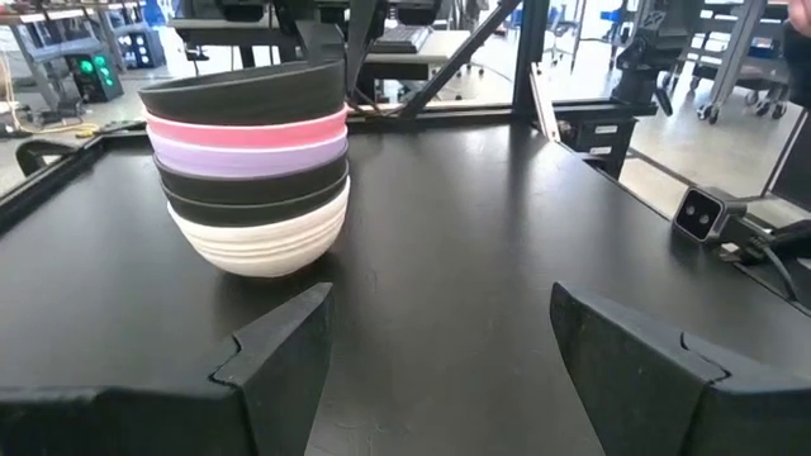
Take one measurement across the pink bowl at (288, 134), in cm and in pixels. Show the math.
Actual size ≈ 12.1 cm
Opposite edges: (154, 132), (344, 126)
Size in pixels = √((344 - 154)² + (132 - 126)²) = 190 px
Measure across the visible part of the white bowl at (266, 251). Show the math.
Actual size ≈ 11.3 cm
Opposite edges: (192, 245), (343, 223)
Size in pixels = √((343 - 192)² + (245 - 223)²) = 153 px
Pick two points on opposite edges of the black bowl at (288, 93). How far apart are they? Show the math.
Actual size ≈ 12.2 cm
Opposite edges: (151, 112), (344, 85)
Size in pixels = √((344 - 151)² + (112 - 85)²) = 195 px
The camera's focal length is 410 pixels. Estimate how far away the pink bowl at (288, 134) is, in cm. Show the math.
Distance from the camera = focal length · actual size / size in pixels = 410 · 12.1 / 190 = 26.1 cm
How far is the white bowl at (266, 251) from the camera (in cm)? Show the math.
Distance from the camera = focal length · actual size / size in pixels = 410 · 11.3 / 153 = 30.3 cm
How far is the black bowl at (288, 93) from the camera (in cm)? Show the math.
Distance from the camera = focal length · actual size / size in pixels = 410 · 12.2 / 195 = 25.7 cm
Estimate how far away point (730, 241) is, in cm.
37.7
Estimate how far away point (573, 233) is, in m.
0.419
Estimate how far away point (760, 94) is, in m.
3.907
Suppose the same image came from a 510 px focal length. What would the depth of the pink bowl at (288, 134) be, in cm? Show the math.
Distance from the camera = focal length · actual size / size in pixels = 510 · 12.1 / 190 = 32.5 cm
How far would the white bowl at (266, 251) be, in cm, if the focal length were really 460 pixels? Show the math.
Distance from the camera = focal length · actual size / size in pixels = 460 · 11.3 / 153 = 34.0 cm
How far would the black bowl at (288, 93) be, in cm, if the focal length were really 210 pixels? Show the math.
Distance from the camera = focal length · actual size / size in pixels = 210 · 12.2 / 195 = 13.1 cm
